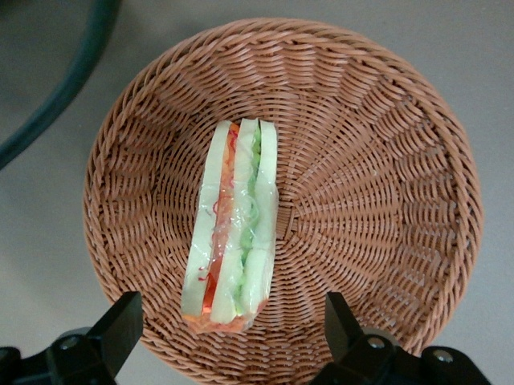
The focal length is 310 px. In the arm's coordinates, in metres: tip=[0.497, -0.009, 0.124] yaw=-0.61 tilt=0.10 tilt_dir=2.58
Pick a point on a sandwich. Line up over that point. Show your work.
Sandwich: pixel (233, 229)
Spot straight below the gripper: (237, 292)
Gap right in the picture ≈ -0.006 m
Gap up in the picture ≈ 0.028 m
Picture right, in the arm's axes = (cos(yaw), sin(yaw)) = (cos(-0.61), sin(-0.61)) = (0.820, -0.573)
Picture up, in the arm's axes = (-sin(yaw), cos(yaw)) = (0.573, 0.820)
Move = gap right × picture right + gap up × picture up = -0.006 × (0.820, -0.573) + 0.028 × (0.573, 0.820) = (0.011, 0.026) m
New position = tip + move = (0.497, -0.009) + (0.011, 0.026) = (0.508, 0.017) m
Distance to move = √(0.011² + 0.026²) = 0.028 m
Lined up to begin with (within 0.02 m)? 0.028 ≥ 0.02, so no
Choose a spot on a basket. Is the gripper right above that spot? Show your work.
Basket: pixel (386, 120)
Spot straight below the gripper: (237, 292)
Gap right in the picture ≈ 0.099 m
Gap up in the picture ≈ 0.095 m
Picture right, in the arm's axes = (cos(yaw), sin(yaw)) = (cos(-0.61), sin(-0.61)) = (0.820, -0.573)
Picture up, in the arm's axes = (-sin(yaw), cos(yaw)) = (0.573, 0.820)
Move = gap right × picture right + gap up × picture up = 0.099 × (0.820, -0.573) + 0.095 × (0.573, 0.820) = (0.136, 0.021) m
New position = tip + move = (0.497, -0.009) + (0.136, 0.021) = (0.633, 0.012) m
Distance to move = √(0.136² + 0.021²) = 0.138 m
Lined up (within 0.02 m)? 0.138 ≥ 0.02, so no
